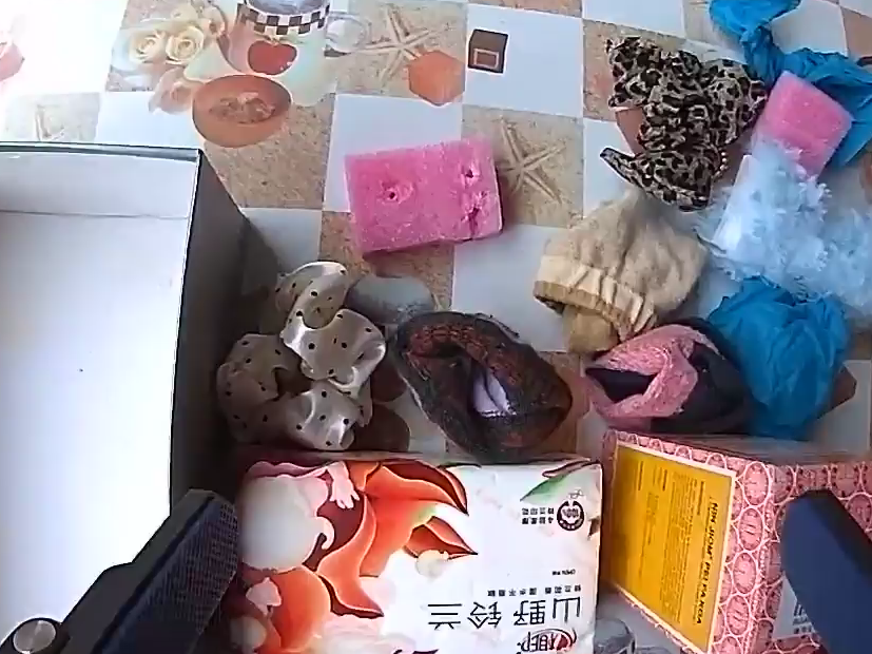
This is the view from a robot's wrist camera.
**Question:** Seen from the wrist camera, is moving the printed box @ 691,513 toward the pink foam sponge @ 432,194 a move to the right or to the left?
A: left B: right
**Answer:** A: left

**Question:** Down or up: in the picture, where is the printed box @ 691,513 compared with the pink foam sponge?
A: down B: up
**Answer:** A: down

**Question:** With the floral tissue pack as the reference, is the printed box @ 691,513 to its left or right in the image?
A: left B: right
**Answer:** B: right

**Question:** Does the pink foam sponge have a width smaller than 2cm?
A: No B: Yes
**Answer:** A: No

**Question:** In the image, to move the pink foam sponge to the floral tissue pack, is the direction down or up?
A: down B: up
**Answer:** A: down

